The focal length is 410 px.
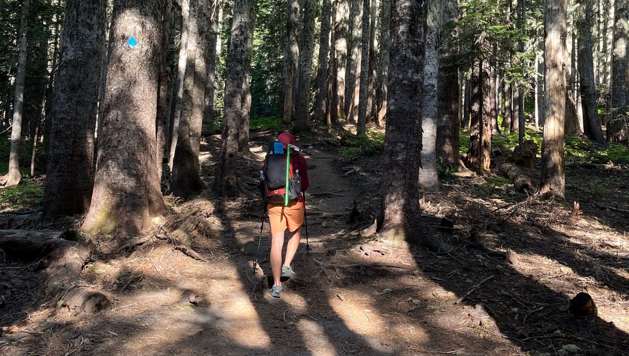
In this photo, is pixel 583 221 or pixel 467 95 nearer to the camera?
pixel 583 221

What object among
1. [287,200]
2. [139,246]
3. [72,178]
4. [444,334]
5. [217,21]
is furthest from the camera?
[217,21]

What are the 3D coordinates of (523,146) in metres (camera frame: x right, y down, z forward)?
(7.73, -1.16, 15.01)

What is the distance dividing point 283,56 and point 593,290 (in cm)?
2726

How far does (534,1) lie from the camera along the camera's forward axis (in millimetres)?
22062

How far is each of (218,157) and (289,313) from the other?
13898 mm

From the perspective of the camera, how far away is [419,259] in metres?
6.07

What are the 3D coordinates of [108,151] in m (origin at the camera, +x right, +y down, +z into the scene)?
(-3.29, -0.42, 6.51)

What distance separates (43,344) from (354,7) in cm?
2797

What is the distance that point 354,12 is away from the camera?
91.9 feet

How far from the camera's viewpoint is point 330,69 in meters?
30.4

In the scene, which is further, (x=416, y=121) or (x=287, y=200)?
(x=416, y=121)

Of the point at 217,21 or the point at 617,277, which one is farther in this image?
the point at 217,21

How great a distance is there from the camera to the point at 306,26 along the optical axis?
20.5 meters

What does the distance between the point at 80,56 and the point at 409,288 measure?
7.14 meters

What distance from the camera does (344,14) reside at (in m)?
23.7

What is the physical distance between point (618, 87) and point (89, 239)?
2242cm

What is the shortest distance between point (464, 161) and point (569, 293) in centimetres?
948

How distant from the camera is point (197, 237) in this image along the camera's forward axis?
7.34 m

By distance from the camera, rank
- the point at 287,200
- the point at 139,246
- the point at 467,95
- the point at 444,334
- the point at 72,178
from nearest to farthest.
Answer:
the point at 444,334
the point at 287,200
the point at 139,246
the point at 72,178
the point at 467,95

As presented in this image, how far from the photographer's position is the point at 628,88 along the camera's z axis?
2008cm

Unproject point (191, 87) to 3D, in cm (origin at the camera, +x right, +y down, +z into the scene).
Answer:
(-359, -262, 1182)

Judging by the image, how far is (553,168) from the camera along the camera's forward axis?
31.5 ft
